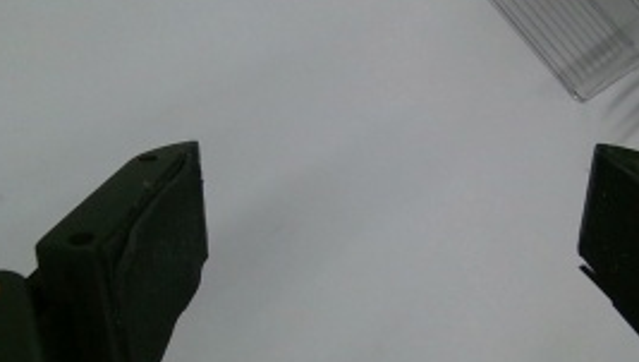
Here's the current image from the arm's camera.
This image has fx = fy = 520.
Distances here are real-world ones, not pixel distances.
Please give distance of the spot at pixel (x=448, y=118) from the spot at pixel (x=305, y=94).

~8.6cm

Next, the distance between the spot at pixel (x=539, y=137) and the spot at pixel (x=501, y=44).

~7.0cm

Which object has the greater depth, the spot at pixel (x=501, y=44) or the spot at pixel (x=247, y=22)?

the spot at pixel (x=501, y=44)

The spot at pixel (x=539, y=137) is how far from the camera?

~31.3cm

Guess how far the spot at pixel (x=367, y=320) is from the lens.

~23.7cm

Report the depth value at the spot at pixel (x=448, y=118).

~29.8cm

